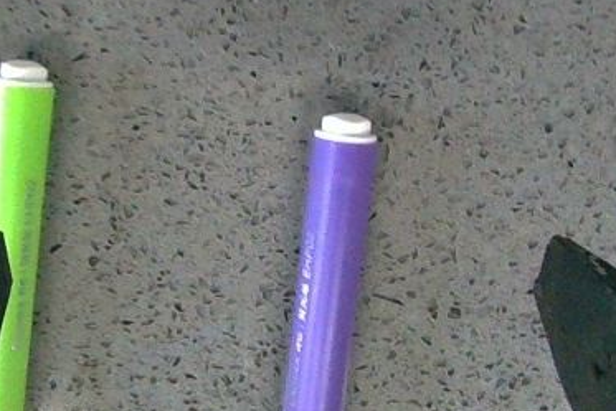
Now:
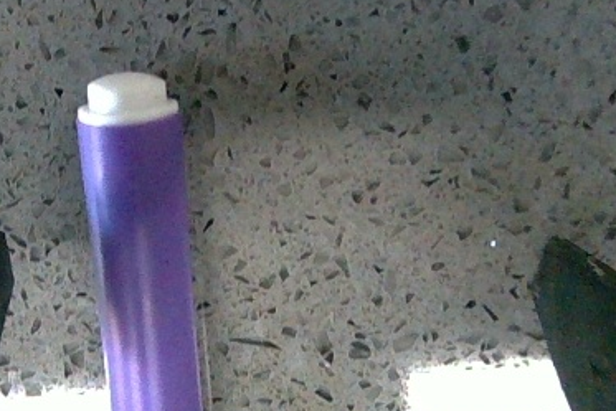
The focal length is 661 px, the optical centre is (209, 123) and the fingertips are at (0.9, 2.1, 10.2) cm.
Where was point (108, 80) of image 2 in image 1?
[337, 115]
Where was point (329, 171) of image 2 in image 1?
[455, 193]
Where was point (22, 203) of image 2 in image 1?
[254, 186]
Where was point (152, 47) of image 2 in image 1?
[359, 100]
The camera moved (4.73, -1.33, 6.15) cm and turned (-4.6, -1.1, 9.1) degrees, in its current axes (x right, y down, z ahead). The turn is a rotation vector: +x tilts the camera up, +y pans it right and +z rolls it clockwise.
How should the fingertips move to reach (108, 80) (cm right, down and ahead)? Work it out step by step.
In image 1: (337, 115)
Lens distortion: small
With the camera's turn undone = (337, 115) rotated by (4.6, 1.1, -9.1) degrees = (344, 40)
Parallax in x = 344 - 108 = 236 px
Pixels from centre = 344 - 209 = 135 px
Depth = (focal length * move right - pixels from centre * move ahead) / parallax = (661 * 4.73 - 135 * 6.15) / 236 = (3126.53 - 830.25) / 236 = 2296.28 / 236 = 9.7 cm
Right of the camera = (x - centre x) * depth / focal length = (108 - 209) * 9.7 / 661 = -1.5 cm
Down from the camera = (y - centre y) * depth / focal length = (80 - 123) * 9.7 / 661 = -0.6 cm
Offset = (right, down, depth) - fingertips = (-1.5, -0.6, 9.7) - (0.9, 2.1, 10.2) = (-2.4, -2.7, -0.5) cm
Between the fingers? no
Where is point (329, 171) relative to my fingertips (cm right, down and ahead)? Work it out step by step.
In image 1: (455, 193)
Lens distortion: small
With the camera's turn undone = (455, 193) rotated by (4.6, 1.1, -9.1) degrees = (473, 99)
Parallax in x = 473 - 329 = 144 px
Pixels from centre = 473 - 209 = 264 px
Depth = (focal length * move right - pixels from centre * move ahead) / parallax = (661 * 4.73 - 264 * 6.15) / 144 = (3126.53 - 1623.6) / 144 = 1502.93 / 144 = 10.4 cm
Right of the camera = (x - centre x) * depth / focal length = (329 - 209) * 10.4 / 661 = 1.9 cm
Down from the camera = (y - centre y) * depth / focal length = (171 - 123) * 10.4 / 661 = 0.8 cm
Offset = (right, down, depth) - fingertips = (1.9, 0.8, 10.4) - (0.9, 2.1, 10.2) = (1.0, -1.3, 0.2) cm
Between the fingers? maybe
